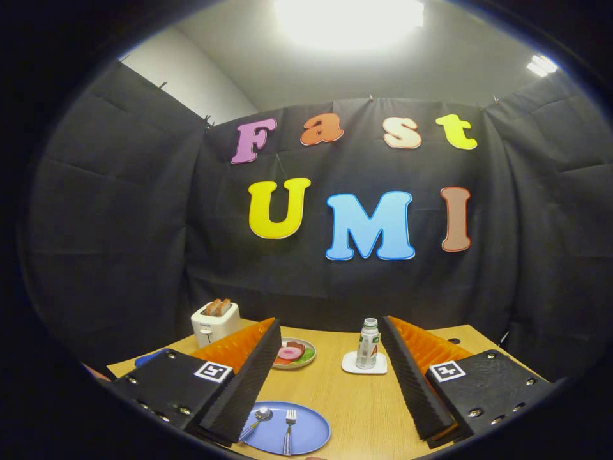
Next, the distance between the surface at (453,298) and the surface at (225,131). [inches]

The real-world distance between the surface at (453,298) and the surface at (225,131) is approximately 60.0 in.

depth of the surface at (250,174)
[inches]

The camera sees the surface at (250,174) at a depth of 36.2 in.

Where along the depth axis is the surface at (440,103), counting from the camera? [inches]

The scene depth at the surface at (440,103) is 28.3 in.

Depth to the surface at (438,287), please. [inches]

The surface at (438,287) is at a depth of 25.5 in.

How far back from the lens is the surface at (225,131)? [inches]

The range from the camera to the surface at (225,131) is 40.4 in.

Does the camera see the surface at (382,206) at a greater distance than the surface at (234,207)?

no

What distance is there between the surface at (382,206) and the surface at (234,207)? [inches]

The distance separating the surface at (382,206) and the surface at (234,207) is roughly 25.6 in.

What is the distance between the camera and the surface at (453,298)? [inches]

The scene depth at the surface at (453,298) is 24.5 in.

